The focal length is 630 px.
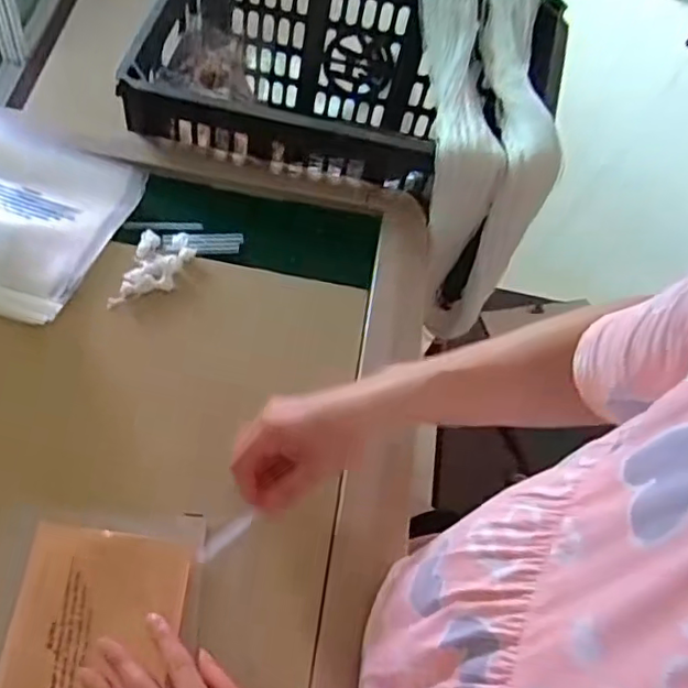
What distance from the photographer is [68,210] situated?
2.006 ft

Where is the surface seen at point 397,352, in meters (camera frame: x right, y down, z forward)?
(0.061, 0.019, 0.838)

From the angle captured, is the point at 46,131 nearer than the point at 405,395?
No

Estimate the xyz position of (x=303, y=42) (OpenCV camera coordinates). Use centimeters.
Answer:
(-6.8, -39.0, 92.8)

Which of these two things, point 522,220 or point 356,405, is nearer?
point 356,405

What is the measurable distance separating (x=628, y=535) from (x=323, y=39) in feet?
2.68

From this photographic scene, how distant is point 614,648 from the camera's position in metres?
0.24

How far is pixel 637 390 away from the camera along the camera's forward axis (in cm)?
37.1

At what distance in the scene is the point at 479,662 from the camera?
29.3 cm

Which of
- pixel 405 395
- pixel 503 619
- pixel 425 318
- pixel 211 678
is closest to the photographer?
pixel 503 619

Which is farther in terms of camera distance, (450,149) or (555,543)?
(450,149)

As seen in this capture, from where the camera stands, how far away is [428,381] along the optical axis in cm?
44.5

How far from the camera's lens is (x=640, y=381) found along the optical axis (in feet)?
1.21

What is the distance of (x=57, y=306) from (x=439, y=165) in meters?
0.40

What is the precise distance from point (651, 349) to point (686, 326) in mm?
22

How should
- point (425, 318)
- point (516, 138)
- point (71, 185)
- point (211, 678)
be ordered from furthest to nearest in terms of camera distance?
point (425, 318) > point (516, 138) > point (71, 185) > point (211, 678)

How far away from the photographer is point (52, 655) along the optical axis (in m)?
0.37

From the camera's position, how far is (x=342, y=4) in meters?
0.88

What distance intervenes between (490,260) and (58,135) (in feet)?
1.60

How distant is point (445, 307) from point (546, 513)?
1.683 feet

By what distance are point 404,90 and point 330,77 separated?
0.336ft

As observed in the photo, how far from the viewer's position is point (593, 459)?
12.95 inches

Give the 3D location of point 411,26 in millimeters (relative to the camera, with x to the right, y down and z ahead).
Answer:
(69, -379, 891)
